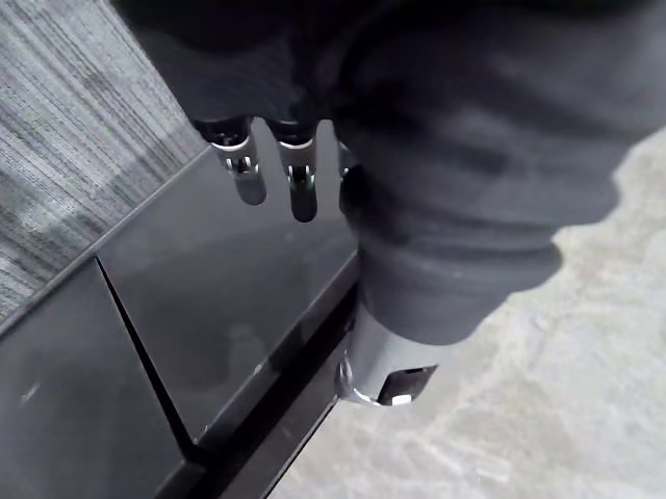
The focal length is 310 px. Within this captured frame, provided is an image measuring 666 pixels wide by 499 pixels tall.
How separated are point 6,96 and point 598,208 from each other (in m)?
0.69

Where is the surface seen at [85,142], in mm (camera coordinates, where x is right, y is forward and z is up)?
(-416, 511, 194)

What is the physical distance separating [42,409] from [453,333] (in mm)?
239

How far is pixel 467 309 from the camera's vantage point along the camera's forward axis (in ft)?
0.23

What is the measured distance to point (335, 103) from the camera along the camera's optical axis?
6.7 cm

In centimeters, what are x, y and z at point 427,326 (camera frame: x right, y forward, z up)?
(2.0, 7.6, -1.6)

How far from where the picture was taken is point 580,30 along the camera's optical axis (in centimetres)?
4.1

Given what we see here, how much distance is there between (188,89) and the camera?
0.288 feet

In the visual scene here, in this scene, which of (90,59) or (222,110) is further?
(90,59)

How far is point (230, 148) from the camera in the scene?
144 mm

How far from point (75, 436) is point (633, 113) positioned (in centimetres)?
23.4

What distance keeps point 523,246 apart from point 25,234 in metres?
0.69

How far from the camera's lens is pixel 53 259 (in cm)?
52.9

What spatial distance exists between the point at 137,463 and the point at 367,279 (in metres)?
0.13

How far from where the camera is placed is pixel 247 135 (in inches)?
5.40

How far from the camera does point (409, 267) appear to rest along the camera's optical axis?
0.06 m

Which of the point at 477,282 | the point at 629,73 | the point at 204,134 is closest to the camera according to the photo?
the point at 629,73

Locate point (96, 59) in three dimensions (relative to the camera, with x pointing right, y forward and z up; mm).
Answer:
(-385, 490, 318)

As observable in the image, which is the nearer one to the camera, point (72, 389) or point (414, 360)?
point (414, 360)

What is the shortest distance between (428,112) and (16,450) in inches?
10.07

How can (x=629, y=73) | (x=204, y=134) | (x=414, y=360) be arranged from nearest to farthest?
(x=629, y=73), (x=414, y=360), (x=204, y=134)

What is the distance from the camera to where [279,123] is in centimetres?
9.8

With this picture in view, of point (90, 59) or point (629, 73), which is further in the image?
point (90, 59)
